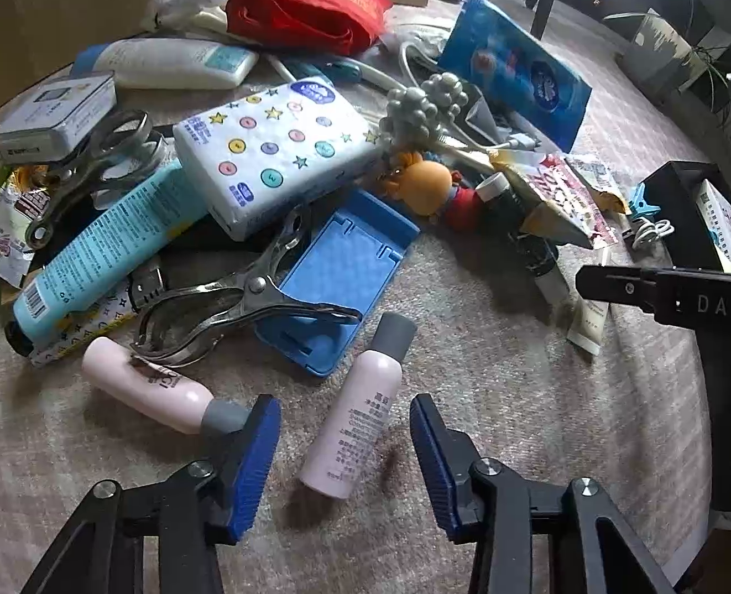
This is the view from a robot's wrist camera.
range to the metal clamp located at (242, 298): 11 cm
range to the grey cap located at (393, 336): 12 cm
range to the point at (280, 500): 10 cm
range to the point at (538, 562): 12 cm
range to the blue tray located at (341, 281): 12 cm
